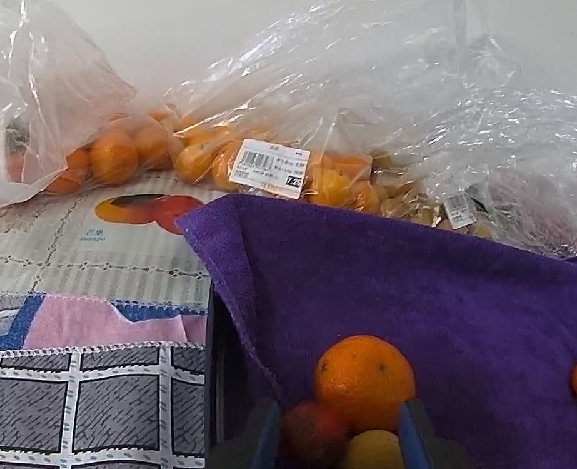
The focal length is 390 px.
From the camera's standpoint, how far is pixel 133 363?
14.8 centimetres

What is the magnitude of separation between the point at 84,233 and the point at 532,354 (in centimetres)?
29.7

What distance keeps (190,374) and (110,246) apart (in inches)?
4.07

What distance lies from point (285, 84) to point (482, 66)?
0.202 metres

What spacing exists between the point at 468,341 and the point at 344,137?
17.9 cm

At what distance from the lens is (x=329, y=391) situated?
0.431ft

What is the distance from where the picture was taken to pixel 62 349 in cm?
14.6

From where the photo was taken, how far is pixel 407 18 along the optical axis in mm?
260

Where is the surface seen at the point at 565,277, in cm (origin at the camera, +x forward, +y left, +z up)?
(26.7, -23.6, -2.6)

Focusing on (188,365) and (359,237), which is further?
(359,237)

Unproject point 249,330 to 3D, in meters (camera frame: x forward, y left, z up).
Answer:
(0.145, 0.016, -0.037)

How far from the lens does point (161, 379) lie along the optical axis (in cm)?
14.4

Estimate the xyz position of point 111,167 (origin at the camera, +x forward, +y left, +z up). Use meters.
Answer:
(0.267, 0.133, 0.055)

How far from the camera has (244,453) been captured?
7.0 cm

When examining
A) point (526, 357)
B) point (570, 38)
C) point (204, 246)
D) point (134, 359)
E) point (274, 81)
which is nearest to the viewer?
point (134, 359)

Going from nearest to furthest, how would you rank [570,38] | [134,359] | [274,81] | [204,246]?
[134,359] → [204,246] → [274,81] → [570,38]

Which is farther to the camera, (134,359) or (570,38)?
(570,38)

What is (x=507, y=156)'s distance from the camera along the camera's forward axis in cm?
28.1

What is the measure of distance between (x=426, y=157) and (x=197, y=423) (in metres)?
0.262

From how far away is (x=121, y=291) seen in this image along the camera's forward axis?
18.7 cm

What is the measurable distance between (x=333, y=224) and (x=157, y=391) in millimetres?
136

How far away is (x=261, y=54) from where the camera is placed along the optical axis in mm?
276

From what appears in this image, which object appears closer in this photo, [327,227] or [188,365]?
[188,365]
